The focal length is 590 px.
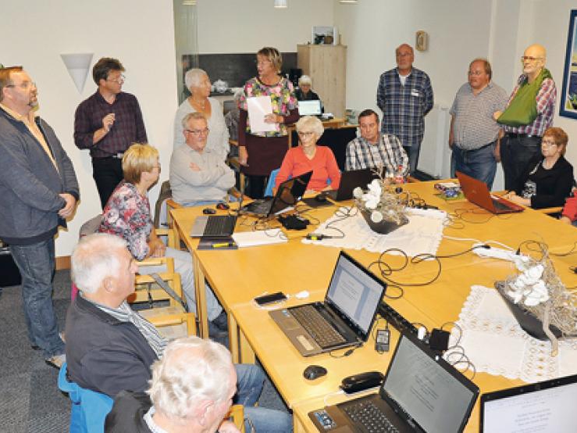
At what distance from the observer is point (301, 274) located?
3.20 meters

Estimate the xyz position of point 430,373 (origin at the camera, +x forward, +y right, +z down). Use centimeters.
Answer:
(195, 48, 53)

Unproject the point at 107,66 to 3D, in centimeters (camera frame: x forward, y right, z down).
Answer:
(471, -144, -119)

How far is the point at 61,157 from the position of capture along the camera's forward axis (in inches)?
155

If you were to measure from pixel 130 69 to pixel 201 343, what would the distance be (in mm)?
3742

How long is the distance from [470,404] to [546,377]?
0.68 metres

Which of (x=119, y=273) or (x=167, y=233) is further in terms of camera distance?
(x=167, y=233)

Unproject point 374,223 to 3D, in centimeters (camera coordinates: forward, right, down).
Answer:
(368, 54, 5)

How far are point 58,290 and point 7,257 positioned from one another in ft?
1.61

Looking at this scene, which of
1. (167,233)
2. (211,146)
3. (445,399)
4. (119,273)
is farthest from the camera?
(211,146)

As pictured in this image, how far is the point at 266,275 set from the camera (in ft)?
10.5

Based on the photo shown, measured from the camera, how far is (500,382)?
7.31ft

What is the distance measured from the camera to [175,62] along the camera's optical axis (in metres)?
5.20

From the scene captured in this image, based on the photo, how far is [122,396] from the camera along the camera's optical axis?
194cm

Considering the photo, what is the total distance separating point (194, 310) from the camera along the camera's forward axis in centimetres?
407

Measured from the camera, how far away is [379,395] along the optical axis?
2167mm

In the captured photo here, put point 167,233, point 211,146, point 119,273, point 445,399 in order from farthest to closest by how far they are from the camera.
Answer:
point 211,146, point 167,233, point 119,273, point 445,399

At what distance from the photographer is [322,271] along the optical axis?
3.25m

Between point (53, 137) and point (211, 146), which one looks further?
point (211, 146)

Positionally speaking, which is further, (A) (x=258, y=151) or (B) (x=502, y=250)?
(A) (x=258, y=151)

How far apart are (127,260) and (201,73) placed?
9.90 feet

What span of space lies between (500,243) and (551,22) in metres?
3.66

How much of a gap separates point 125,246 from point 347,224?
5.91ft
